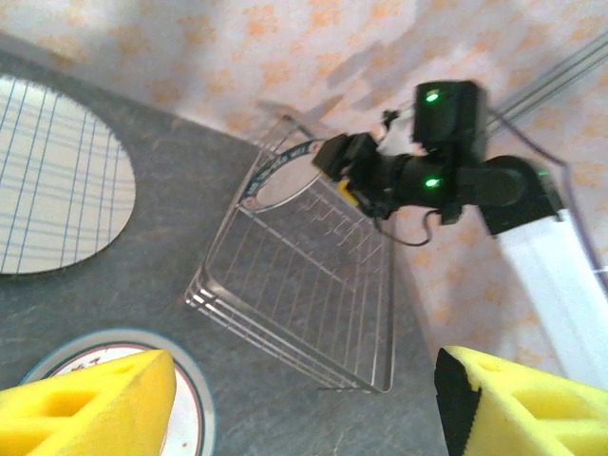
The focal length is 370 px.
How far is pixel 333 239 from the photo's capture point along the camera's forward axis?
0.781 meters

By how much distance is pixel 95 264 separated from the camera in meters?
0.446

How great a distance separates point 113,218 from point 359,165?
305mm

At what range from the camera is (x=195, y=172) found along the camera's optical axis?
0.621 metres

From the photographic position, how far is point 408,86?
0.714 m

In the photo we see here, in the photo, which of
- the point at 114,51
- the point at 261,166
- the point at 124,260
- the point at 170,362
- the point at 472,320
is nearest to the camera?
the point at 170,362

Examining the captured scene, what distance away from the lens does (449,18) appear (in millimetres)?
599

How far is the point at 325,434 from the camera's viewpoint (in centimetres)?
53.8

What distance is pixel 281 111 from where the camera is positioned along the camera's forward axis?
2.315 ft

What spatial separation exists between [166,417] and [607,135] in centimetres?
87.0

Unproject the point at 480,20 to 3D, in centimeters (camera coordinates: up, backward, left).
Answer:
(34.6, -61.4, -30.0)

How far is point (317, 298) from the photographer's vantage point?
664mm

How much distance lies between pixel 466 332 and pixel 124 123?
78.7 cm

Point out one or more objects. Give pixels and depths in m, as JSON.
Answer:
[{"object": "rack", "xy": [304, 285], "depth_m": 0.658}]

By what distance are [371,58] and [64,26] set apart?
1.518 ft

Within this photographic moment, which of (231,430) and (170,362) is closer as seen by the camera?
(170,362)

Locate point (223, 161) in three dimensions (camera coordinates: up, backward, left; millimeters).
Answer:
(121, -678, 137)

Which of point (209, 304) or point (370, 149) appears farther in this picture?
point (209, 304)
